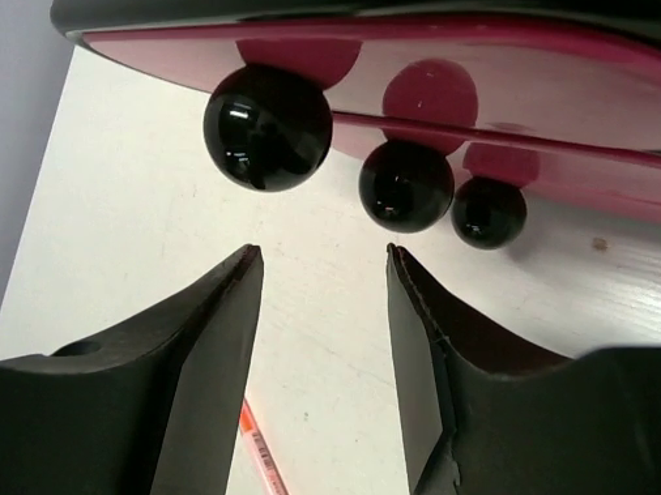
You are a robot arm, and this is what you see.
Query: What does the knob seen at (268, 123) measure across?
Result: ~29 mm.
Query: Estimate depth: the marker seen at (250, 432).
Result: ~326 mm.
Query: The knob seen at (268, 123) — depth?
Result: ~107 mm.
